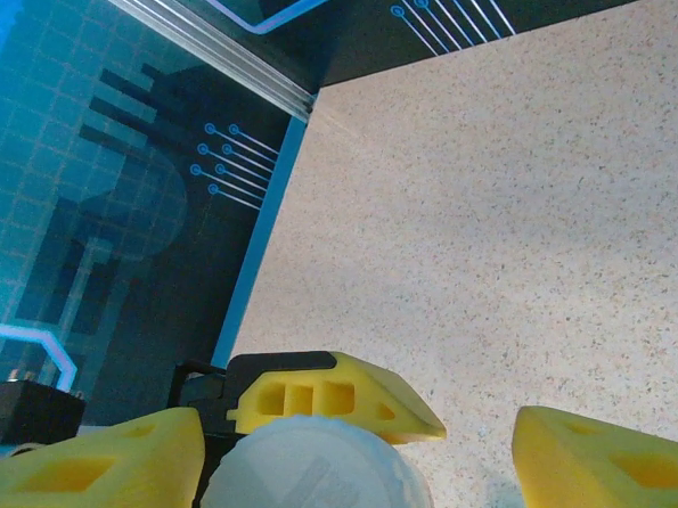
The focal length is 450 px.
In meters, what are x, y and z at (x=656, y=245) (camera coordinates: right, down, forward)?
(0.245, -0.007, 0.334)

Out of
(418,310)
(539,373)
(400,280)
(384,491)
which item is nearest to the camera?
(384,491)

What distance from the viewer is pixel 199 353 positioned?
780 mm

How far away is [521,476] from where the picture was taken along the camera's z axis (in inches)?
3.51

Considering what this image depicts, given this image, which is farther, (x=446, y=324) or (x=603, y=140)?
(x=446, y=324)

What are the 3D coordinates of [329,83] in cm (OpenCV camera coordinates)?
(-1.5, -28.8, 76.2)

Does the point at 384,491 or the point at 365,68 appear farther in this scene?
the point at 365,68

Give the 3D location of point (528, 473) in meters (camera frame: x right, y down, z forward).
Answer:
(0.037, 0.043, 0.085)

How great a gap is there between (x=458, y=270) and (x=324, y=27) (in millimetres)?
390

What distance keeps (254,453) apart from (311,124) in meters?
0.733

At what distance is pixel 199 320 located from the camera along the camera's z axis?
0.776 m

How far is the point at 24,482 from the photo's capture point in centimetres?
6.4

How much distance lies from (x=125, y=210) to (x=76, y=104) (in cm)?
15.7

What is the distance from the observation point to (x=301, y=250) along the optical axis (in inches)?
26.65

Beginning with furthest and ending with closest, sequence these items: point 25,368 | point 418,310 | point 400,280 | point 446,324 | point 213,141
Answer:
point 213,141, point 25,368, point 400,280, point 418,310, point 446,324

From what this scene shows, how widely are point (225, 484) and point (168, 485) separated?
0.038 ft

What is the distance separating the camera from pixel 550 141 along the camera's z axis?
0.428 m

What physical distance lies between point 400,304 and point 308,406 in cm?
37.3

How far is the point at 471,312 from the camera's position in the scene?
435 mm

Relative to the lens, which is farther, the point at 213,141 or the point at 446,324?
the point at 213,141

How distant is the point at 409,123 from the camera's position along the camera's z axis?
1.927 ft

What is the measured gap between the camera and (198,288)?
2.521 ft

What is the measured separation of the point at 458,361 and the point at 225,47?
60.9 cm
